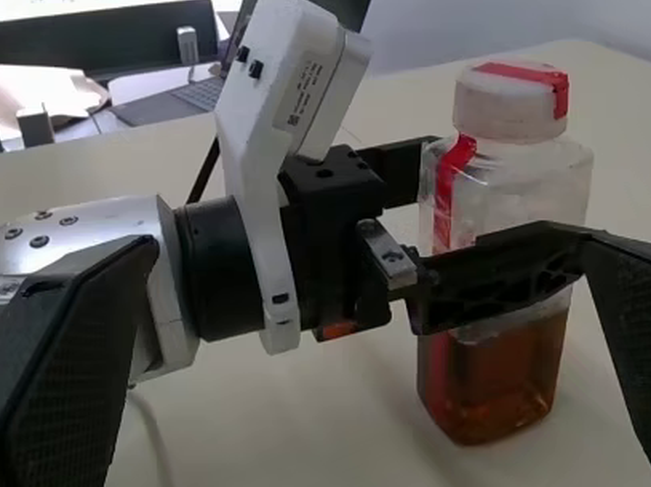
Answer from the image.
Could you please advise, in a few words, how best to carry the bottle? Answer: Keep it upright, grip gently.
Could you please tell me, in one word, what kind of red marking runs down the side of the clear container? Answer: Stripe
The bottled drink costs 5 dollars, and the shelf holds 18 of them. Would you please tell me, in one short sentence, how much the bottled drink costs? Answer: The bottled drink costs 5 dollars.
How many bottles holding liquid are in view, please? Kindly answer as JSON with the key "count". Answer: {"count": 1}
Depth of the spot at column 551, row 99 from the viewer (m)? Answer: Approx. 0.221 m
What is the distance between the camera and the amber drink near column 487, row 387 (m)? Answer: Approx. 0.269 m
Estimate the distance that separates the spot at column 431, row 467 and the amber drink near column 487, row 387. I need it in m. Answer: Approx. 0.041 m
